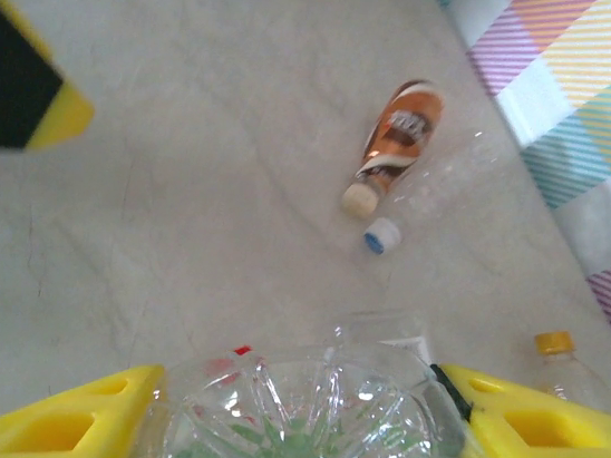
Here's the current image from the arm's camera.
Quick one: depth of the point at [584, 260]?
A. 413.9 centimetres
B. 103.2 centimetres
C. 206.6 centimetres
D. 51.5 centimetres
D.
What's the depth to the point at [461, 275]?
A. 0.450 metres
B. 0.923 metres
A.
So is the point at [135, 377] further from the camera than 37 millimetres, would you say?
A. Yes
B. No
A.
